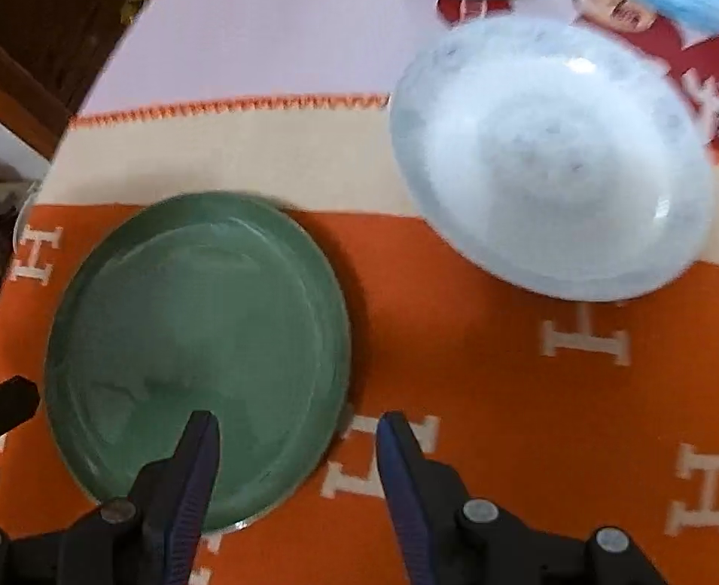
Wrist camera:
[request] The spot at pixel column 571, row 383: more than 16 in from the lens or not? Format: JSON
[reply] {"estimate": false}
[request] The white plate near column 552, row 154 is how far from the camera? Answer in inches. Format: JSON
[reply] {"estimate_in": 9.0}
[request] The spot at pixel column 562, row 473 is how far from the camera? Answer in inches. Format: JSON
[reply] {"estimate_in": 7.3}
